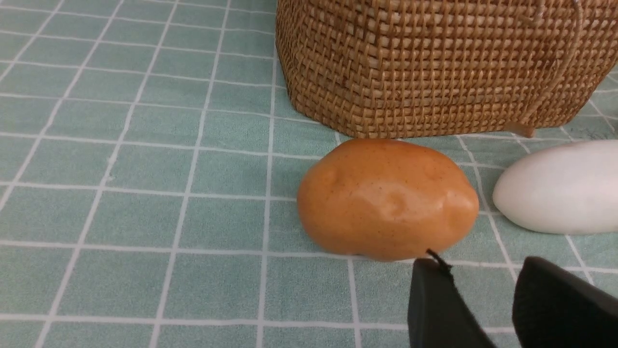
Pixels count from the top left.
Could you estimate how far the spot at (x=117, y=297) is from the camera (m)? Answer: Around 0.215 m.
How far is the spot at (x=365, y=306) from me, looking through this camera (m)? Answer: Around 0.229 m.
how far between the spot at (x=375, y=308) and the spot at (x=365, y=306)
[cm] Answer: I'd say 0.6 cm.
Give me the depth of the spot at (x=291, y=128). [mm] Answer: I'd estimate 318 mm.
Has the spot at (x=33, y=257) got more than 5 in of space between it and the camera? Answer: Yes.
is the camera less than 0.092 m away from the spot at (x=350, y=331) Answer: No.
